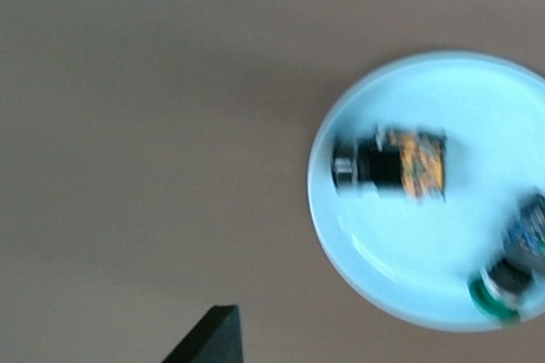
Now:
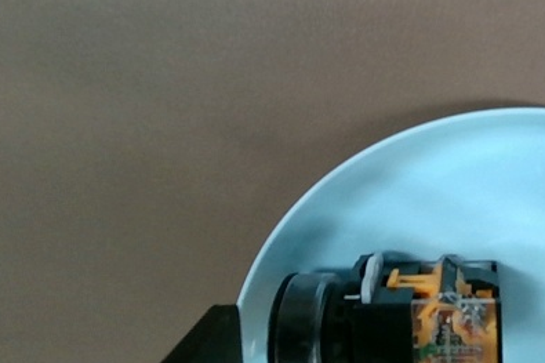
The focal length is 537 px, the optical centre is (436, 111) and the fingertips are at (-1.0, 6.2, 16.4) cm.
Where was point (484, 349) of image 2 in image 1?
[436, 175]
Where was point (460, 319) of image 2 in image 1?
[425, 160]
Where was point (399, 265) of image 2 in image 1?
[395, 132]
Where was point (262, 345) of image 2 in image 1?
[326, 172]
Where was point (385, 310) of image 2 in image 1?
[389, 155]
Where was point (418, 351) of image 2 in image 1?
[404, 174]
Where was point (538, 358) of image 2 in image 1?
[465, 181]
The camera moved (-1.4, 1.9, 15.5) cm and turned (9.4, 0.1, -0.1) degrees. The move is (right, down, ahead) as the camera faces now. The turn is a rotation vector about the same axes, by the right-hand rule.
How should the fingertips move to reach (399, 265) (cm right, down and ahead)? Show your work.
Match in image 1: (395, 132)
Lens distortion: small
Corrected for the turn = (395, 132) rotated by (-9.4, -0.1, 0.1) degrees = (393, 222)
Disparity in y = 222 - 265 = -43 px
Pixels from centre = 222 - 111 = 111 px
Depth = (focal length · move down - pixels from centre · move ahead) / disparity = (537 · 1.9 - 111 · 15.5) / (-43) = (1020.3 - 1720.5) / (-43) = -700.2 / (-43) = 16.3 cm
Right of the camera = (x - centre x) · depth / focal length = (399 - 436) · 16.3 / 537 = -1.1 cm
Down from the camera = (y - centre y) · depth / focal length = (265 - 111) · 16.3 / 537 = 4.7 cm
Offset = (right, down, depth) - fingertips = (-1.1, 4.7, 16.3) - (-1.0, 6.2, 16.4) = (-0.1, -1.5, -0.1) cm
Is that point where the fingertips would close? maybe
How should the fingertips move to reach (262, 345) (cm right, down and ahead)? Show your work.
Match in image 1: (326, 172)
Lens distortion: small
Corrected for the turn = (326, 172) rotated by (-9.4, -0.1, 0.1) degrees = (321, 264)
Disparity in y = 264 - 345 = -81 px
Pixels from centre = 264 - 111 = 153 px
Depth = (focal length · move down - pixels from centre · move ahead) / disparity = (537 · 1.9 - 153 · 15.5) / (-81) = (1020.3 - 2371.5) / (-81) = -1351.2 / (-81) = 16.7 cm
Right of the camera = (x - centre x) · depth / focal length = (262 - 436) · 16.7 / 537 = -5.4 cm
Down from the camera = (y - centre y) · depth / focal length = (345 - 111) · 16.7 / 537 = 7.3 cm
Offset = (right, down, depth) - fingertips = (-5.4, 7.3, 16.7) - (-1.0, 6.2, 16.4) = (-4.4, 1.1, 0.3) cm
Is that point where the fingertips would close? maybe
